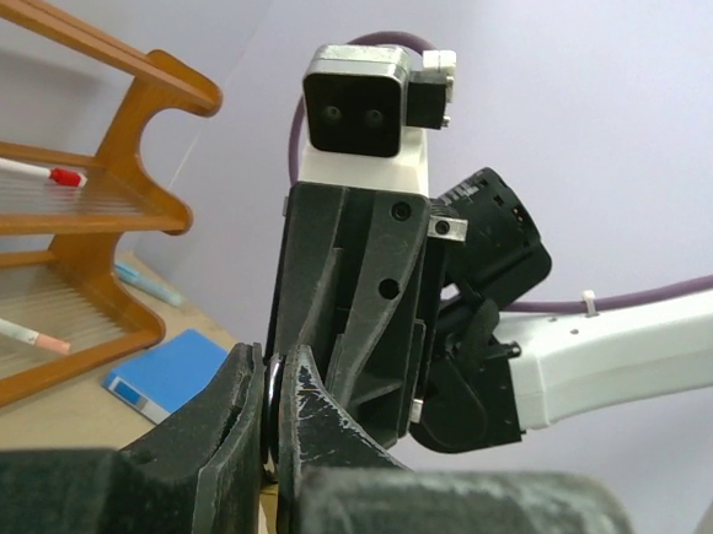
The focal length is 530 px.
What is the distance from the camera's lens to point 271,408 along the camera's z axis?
9.9cm

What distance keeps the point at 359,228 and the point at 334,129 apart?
0.140 feet

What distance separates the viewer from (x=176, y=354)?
21.92 inches

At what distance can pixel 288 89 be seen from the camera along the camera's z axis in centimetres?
77.6

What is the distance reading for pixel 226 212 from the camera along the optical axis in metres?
0.815

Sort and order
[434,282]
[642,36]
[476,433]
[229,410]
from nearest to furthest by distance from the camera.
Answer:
[229,410] < [434,282] < [476,433] < [642,36]

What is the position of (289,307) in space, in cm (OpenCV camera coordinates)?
(-2.4, 1.4, 18.1)

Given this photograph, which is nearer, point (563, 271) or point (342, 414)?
point (342, 414)

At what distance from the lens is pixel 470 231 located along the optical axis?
280 mm

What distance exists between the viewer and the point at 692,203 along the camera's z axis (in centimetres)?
65.7

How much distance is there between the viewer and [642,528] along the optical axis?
2.281 ft

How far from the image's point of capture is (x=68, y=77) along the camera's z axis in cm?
55.5

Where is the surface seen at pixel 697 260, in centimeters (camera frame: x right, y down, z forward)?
(39.6, -0.7, 65.9)

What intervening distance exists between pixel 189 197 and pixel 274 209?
15.2 centimetres

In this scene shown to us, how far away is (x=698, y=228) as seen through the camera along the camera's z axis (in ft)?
2.156

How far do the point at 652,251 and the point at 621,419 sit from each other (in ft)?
0.695

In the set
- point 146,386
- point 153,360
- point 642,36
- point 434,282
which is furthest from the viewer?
point 642,36

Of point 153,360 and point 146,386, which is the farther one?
point 153,360

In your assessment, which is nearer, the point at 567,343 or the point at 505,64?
the point at 567,343

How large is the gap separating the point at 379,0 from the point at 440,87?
607 mm

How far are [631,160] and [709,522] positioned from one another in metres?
0.417

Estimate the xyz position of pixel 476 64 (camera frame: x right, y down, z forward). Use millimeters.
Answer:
(153, -264, 706)

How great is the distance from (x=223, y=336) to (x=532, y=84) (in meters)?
0.519
